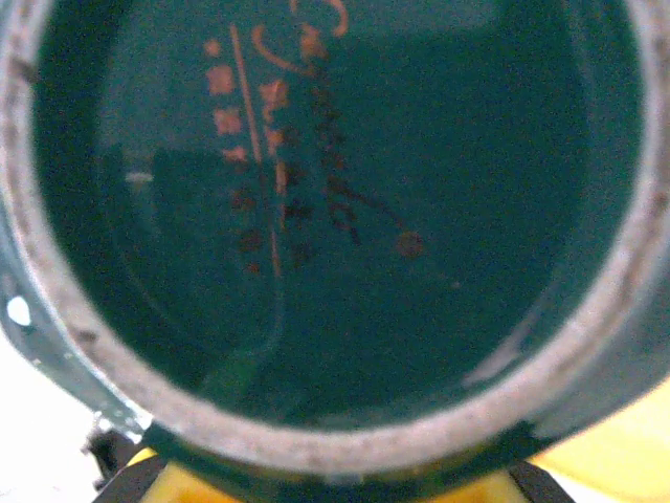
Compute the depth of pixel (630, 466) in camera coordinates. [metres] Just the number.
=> 0.283
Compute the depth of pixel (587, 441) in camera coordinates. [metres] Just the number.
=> 0.301
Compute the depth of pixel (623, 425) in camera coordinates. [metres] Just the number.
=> 0.291
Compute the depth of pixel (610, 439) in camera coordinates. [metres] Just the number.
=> 0.293
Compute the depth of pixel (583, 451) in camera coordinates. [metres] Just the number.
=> 0.301
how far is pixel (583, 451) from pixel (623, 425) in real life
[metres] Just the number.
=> 0.033
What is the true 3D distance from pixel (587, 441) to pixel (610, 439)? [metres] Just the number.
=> 0.015
